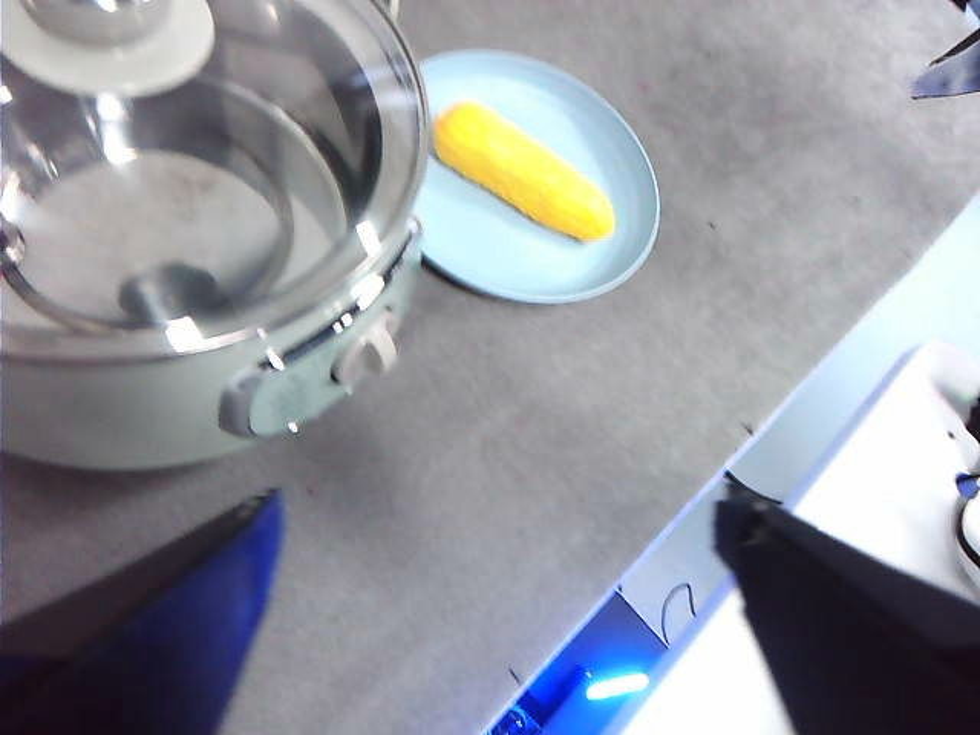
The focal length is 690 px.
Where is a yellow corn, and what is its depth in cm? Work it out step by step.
Location: (521, 170)
Opposite edges: (439, 117), (612, 232)
Apparent size = sqrt((612 - 439)^2 + (232 - 117)^2) = 208 px
True size ≈ 13.5 cm
Distance = focal length * true size / apparent size = 690 * 13.5 / 208 = 44.8 cm
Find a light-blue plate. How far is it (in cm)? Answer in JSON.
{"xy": [506, 253], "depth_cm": 44.9}
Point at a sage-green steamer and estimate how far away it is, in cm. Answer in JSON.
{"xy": [140, 405], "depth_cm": 25.1}
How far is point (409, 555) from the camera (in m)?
0.361
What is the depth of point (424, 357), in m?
0.407
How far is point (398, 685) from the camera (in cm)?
33.5
